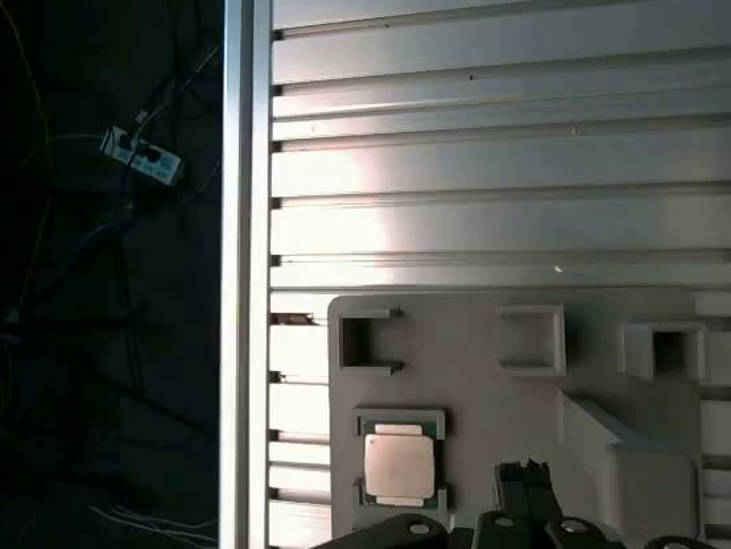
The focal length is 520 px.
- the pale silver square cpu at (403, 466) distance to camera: 300mm
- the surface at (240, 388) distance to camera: 337mm
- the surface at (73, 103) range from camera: 1338mm
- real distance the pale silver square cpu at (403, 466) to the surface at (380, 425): 26mm
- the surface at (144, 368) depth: 1254mm
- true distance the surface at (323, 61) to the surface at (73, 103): 1274mm
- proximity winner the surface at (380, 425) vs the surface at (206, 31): the surface at (380, 425)
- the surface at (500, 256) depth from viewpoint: 309mm
